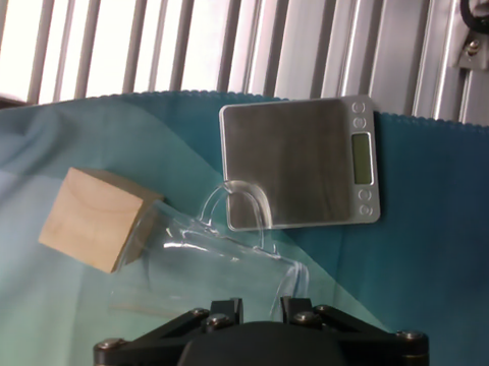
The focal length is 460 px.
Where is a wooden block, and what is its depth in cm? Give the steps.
Location: (102, 202)
Opposite edges: (56, 198), (130, 232)
Apparent span = sqrt((130 - 56)^2 + (232 - 198)^2) = 81 px
Actual span: about 6.0 cm
Depth = focal length * actual span / apparent span = 460 * 6.0 / 81 = 34.1 cm
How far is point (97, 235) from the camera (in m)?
0.336
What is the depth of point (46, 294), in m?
0.397
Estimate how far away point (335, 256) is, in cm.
38.9
